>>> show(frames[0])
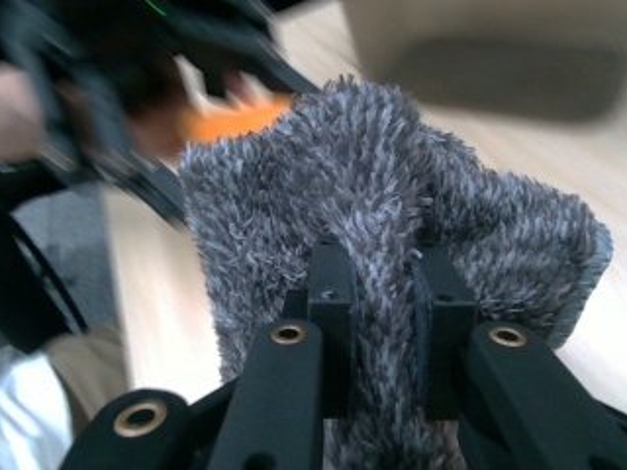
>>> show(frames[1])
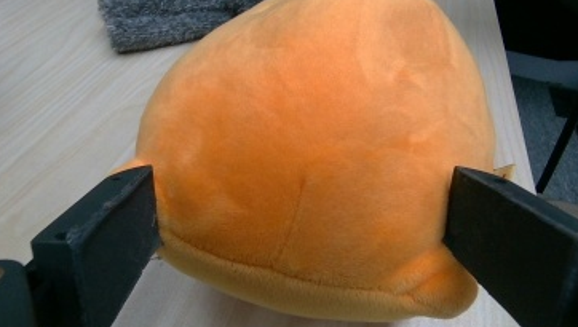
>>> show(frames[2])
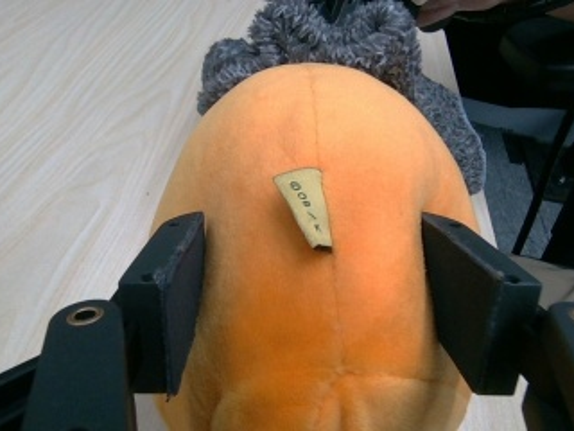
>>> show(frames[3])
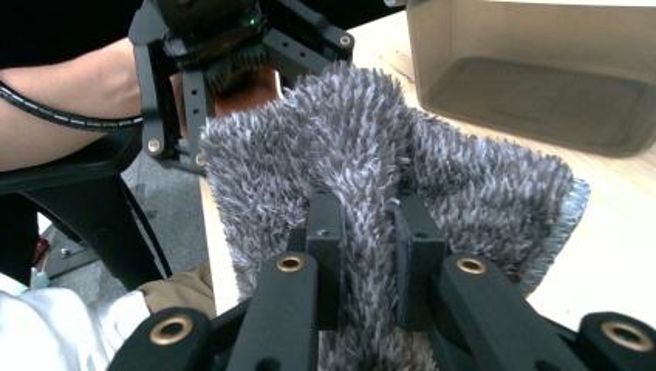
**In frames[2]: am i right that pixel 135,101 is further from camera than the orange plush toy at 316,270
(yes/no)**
Yes

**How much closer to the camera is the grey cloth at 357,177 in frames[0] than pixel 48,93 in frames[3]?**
0.180 meters

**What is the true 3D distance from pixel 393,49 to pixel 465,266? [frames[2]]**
0.124 meters

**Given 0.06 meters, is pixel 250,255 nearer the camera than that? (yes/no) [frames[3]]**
No

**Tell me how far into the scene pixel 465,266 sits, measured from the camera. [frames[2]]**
0.073 meters

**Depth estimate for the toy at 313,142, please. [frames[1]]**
0.081 meters

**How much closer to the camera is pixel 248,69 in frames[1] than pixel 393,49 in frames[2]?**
0.082 meters

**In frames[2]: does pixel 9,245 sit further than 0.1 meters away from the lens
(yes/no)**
Yes

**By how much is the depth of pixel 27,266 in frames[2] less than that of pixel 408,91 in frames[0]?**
0.174 meters

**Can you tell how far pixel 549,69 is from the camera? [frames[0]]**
0.340 meters

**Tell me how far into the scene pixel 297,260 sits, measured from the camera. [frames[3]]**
0.069 meters

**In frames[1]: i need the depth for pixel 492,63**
0.272 meters

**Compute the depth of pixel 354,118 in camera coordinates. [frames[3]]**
0.087 meters

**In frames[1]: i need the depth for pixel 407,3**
0.095 meters

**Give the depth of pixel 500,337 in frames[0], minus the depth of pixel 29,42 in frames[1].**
-0.221 meters

